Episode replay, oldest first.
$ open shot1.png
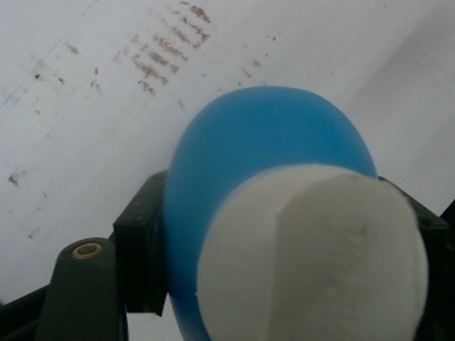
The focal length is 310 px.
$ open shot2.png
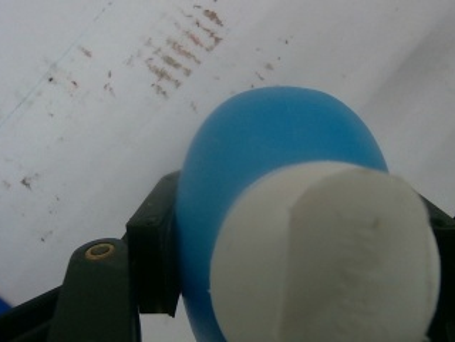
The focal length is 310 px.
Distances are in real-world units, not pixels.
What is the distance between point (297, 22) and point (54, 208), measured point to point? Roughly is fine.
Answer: 0.22 meters
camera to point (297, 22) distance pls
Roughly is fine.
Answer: 0.22 meters
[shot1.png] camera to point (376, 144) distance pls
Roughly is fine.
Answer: 0.23 meters
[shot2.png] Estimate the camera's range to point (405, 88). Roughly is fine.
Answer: 0.22 meters
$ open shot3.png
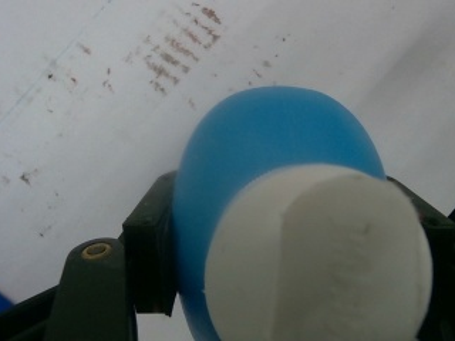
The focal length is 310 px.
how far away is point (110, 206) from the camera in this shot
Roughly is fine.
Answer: 0.23 meters
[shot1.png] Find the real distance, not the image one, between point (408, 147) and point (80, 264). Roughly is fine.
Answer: 0.24 meters
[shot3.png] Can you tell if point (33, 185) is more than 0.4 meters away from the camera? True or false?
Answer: false
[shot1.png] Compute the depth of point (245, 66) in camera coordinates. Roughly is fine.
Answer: 0.23 meters
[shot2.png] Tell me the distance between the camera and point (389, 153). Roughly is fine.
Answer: 0.23 meters
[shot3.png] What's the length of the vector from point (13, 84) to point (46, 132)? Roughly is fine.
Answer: 0.04 meters
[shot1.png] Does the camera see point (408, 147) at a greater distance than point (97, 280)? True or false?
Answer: true
